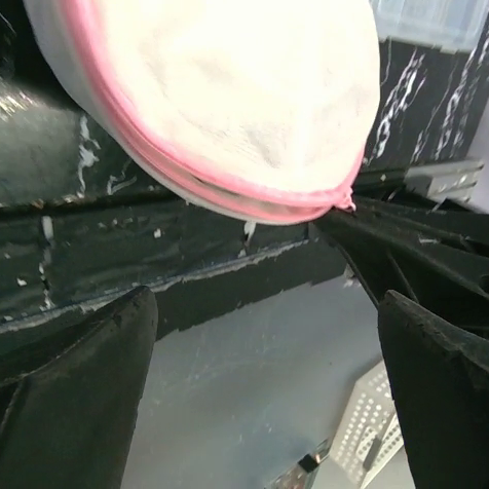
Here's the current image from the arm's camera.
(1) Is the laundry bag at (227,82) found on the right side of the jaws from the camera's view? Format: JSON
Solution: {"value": false}
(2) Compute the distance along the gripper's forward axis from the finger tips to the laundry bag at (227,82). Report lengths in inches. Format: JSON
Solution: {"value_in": 1.7}
